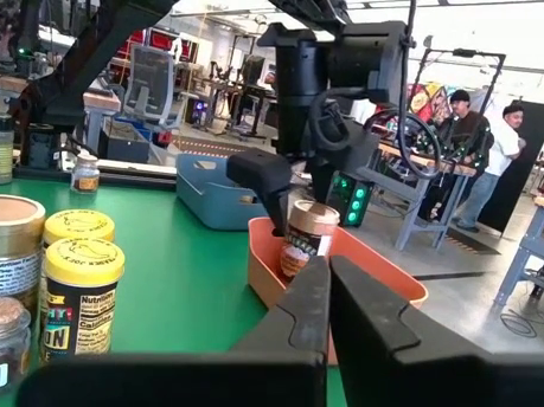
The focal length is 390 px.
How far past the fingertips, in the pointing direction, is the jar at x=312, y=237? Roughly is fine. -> Approximately 13 inches
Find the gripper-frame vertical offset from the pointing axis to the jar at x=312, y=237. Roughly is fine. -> Down by 5 inches
